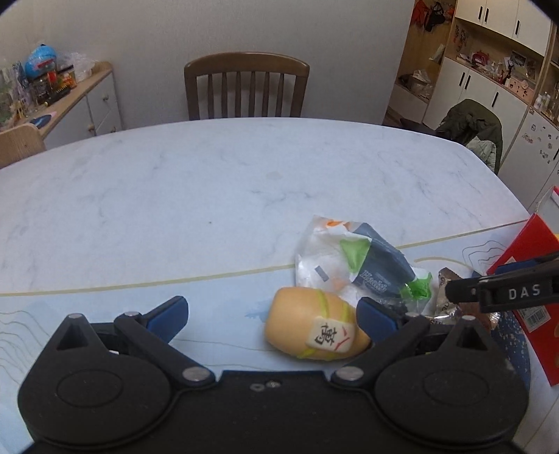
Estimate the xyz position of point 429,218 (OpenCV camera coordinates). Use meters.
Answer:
(0.204, -0.025, 0.298)

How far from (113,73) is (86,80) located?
0.545 feet

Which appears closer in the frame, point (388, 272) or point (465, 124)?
point (388, 272)

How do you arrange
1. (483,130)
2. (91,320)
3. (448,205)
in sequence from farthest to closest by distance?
(483,130)
(448,205)
(91,320)

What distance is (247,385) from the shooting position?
0.183 feet

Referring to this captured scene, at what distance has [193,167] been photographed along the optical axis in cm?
31.5

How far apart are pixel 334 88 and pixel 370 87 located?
0.20 metres

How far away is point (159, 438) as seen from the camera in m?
0.04

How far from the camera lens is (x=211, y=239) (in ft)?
0.80

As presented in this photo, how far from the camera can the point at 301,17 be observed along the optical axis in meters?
0.75

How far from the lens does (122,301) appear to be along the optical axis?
190 mm

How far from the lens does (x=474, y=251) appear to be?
26.9 cm

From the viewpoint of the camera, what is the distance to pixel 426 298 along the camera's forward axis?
0.18 m

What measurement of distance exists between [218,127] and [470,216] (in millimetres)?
426

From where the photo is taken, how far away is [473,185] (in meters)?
0.38

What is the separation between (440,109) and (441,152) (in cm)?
216.8

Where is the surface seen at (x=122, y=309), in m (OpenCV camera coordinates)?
(-0.128, 0.060, 0.186)

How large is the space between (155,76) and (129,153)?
29.12 inches

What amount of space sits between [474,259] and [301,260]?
0.24 m

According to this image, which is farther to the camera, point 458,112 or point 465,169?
point 458,112

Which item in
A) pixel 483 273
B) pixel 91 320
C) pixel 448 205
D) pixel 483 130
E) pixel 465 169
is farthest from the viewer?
pixel 483 130

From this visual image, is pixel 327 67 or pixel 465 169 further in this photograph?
pixel 327 67

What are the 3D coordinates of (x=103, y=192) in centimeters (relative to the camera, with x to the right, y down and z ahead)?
(-21.5, -5.8, 27.4)
